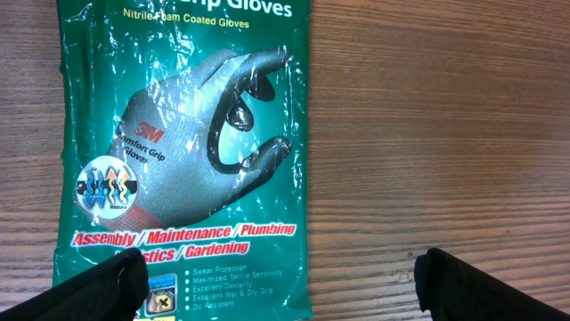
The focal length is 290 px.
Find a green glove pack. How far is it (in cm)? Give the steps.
Location: (184, 69)
Edge pixels: (63, 160), (306, 160)
Size in pixels = 306 − 63 = 243 px
True size ≈ 12.9 cm
Depth = focal length × true size ÷ size in pixels = 290 × 12.9 ÷ 243 = 15.4 cm
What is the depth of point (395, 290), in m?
0.204
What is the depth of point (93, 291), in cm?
7.0
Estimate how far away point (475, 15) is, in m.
0.219
